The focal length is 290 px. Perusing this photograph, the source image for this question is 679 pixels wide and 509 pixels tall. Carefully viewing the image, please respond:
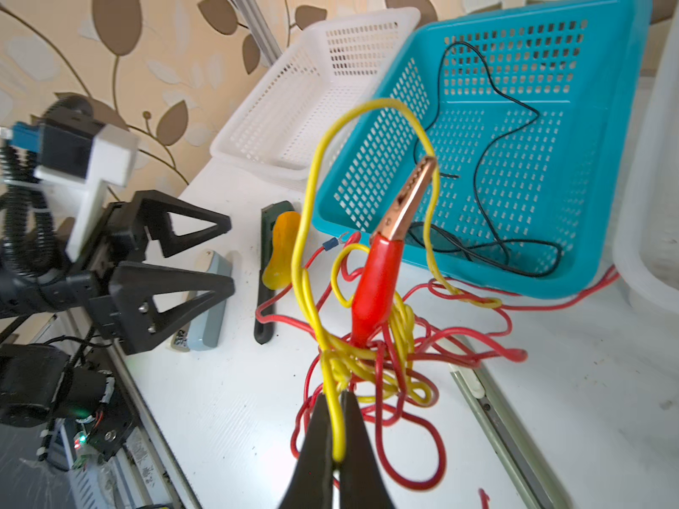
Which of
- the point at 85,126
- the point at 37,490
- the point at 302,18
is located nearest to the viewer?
the point at 85,126

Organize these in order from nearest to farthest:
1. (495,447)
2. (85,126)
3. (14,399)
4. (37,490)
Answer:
1. (85,126)
2. (495,447)
3. (14,399)
4. (37,490)

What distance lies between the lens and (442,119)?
45.8 cm

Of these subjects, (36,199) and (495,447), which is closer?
(36,199)

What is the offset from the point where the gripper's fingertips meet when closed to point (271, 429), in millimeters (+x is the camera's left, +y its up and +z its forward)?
(77, -145, 245)

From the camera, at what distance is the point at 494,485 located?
0.815ft

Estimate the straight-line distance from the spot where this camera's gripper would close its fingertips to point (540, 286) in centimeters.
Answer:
18.6

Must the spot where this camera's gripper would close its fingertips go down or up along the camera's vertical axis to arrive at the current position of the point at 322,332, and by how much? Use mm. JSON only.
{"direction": "up", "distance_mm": 22}

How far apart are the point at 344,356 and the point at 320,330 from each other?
0.012 metres

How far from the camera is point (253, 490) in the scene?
31.8 centimetres

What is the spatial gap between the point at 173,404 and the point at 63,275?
0.920 feet

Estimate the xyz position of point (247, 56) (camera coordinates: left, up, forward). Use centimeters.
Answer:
(24.7, 49.9, 74.9)

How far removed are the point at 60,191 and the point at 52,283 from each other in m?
0.065

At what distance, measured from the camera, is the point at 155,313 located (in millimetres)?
218

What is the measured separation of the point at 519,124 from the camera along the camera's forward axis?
0.399 m

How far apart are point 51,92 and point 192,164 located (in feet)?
0.907

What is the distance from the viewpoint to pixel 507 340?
29.1 cm

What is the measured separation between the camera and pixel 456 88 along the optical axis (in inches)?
17.56

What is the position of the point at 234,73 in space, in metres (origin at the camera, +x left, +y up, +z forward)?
(0.279, 0.449, 0.738)

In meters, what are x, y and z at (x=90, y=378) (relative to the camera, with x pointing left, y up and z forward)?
(0.375, -0.174, 0.428)

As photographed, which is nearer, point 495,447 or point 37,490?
point 495,447

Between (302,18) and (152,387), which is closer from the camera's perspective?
(152,387)

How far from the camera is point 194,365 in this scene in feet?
1.399

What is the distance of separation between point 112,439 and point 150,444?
0.057m

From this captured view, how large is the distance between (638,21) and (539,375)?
0.333 metres

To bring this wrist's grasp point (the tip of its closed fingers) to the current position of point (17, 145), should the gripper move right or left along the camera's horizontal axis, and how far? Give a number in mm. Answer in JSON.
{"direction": "left", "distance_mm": 193}

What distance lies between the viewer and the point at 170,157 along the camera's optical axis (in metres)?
0.692
